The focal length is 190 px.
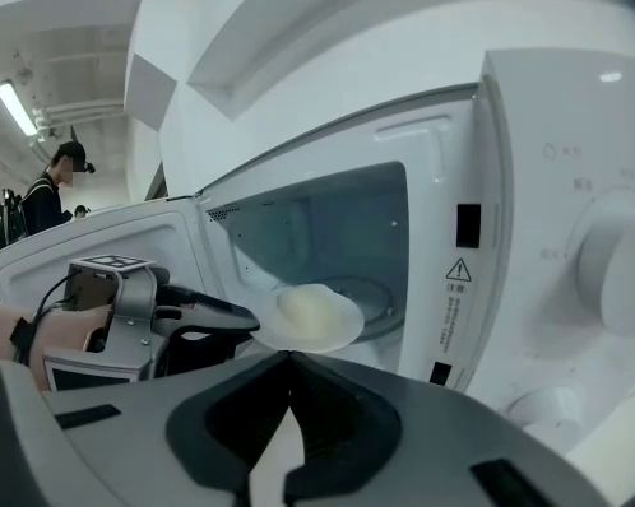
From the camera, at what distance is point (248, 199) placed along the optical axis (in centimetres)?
20.6

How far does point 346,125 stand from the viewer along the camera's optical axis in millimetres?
104

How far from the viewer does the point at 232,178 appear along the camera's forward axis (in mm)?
188

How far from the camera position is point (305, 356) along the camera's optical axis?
0.318ft

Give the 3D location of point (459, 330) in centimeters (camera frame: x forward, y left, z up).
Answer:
(9.6, -8.4, -4.4)

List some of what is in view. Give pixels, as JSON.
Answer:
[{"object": "microwave", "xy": [552, 185]}]

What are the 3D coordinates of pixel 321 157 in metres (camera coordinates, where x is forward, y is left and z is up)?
(0.121, -0.004, 0.064)

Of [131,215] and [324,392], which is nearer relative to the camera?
[324,392]

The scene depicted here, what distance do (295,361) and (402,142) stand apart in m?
0.129

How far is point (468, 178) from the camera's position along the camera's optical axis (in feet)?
0.254

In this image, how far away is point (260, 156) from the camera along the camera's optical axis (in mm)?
151

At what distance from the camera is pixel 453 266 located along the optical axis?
94 millimetres

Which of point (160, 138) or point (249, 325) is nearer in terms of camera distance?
point (249, 325)

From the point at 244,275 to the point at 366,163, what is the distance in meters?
0.296

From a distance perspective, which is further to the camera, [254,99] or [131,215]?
[254,99]

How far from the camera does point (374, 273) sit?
0.354 meters

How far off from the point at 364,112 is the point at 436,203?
63 mm

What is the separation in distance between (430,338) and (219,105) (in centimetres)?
84.9
